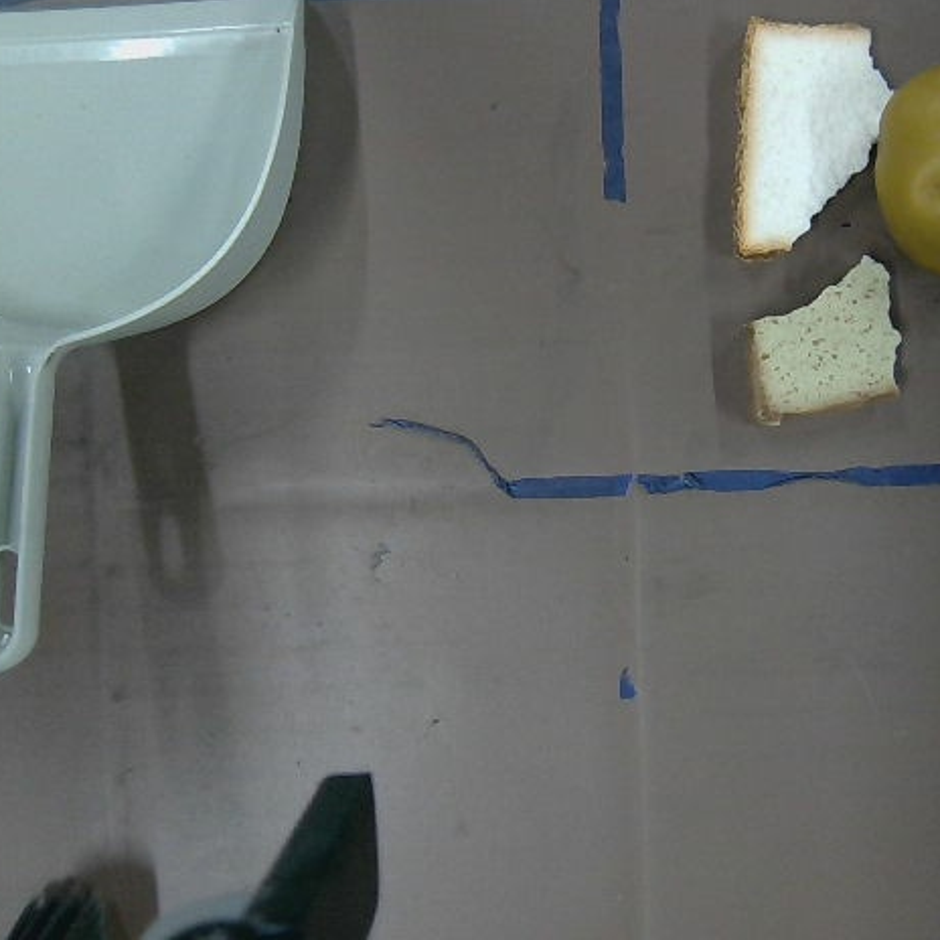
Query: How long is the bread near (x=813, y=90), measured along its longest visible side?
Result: 3.6 inches.
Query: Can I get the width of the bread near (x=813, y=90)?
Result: 2.4 inches.
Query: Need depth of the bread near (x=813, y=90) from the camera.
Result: 16.8 inches.
